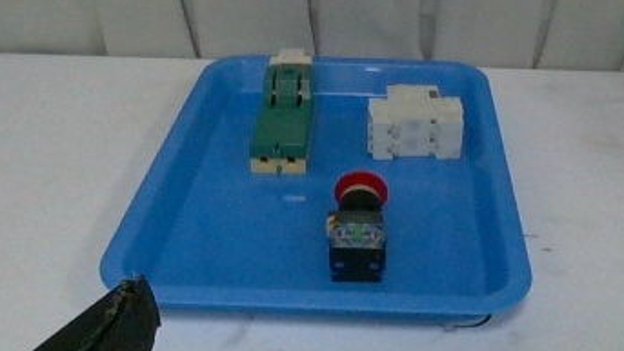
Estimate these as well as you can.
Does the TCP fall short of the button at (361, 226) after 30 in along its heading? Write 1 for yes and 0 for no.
0

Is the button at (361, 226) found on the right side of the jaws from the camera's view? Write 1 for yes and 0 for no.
0

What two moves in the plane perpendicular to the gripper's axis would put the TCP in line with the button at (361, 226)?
left by 0.6 in, down by 8.7 in

